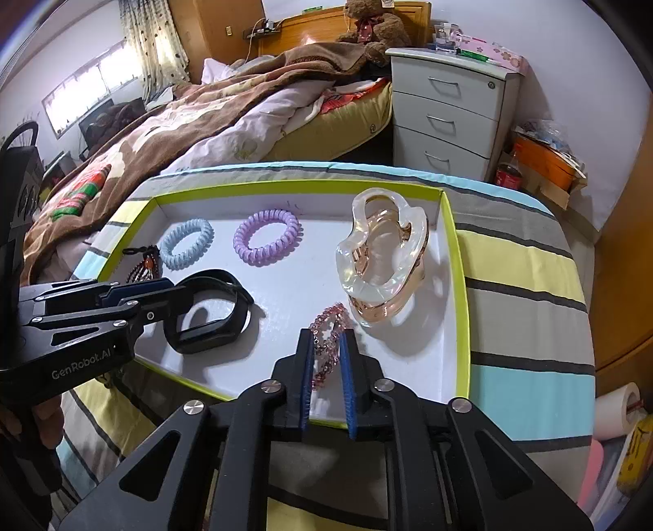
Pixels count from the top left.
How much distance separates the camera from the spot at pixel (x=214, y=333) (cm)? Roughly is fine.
13
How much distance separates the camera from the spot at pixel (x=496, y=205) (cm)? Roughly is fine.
19
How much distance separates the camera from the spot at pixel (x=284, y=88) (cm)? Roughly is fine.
59
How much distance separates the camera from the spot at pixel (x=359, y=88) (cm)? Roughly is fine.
71
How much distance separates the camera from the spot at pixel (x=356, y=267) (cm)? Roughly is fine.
12
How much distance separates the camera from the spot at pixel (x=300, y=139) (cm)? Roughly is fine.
65
